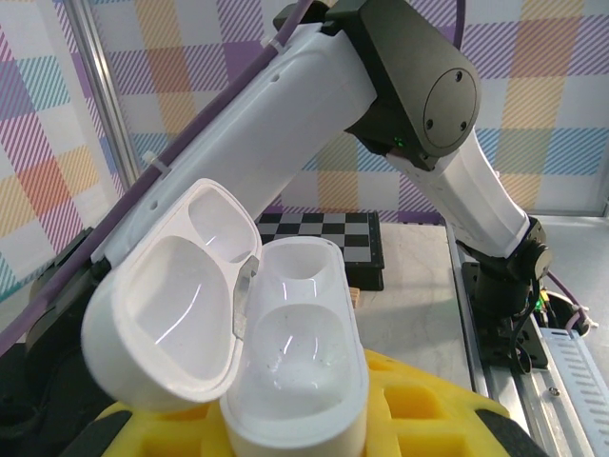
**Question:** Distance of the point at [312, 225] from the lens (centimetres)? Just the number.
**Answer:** 67

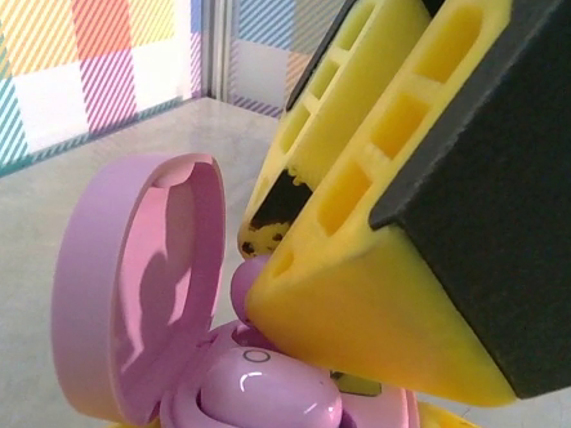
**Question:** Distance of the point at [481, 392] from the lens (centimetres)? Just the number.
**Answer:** 7

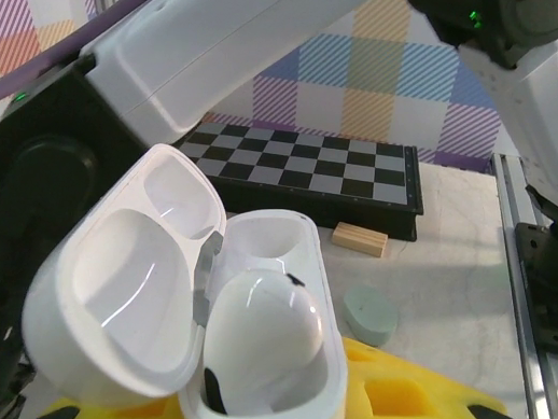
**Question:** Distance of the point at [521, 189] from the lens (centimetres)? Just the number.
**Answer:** 63

